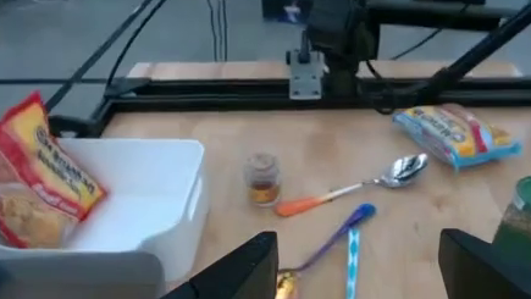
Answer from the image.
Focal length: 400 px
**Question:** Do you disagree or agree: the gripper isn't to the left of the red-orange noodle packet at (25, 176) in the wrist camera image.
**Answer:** agree

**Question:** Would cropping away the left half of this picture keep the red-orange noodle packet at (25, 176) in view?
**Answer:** no

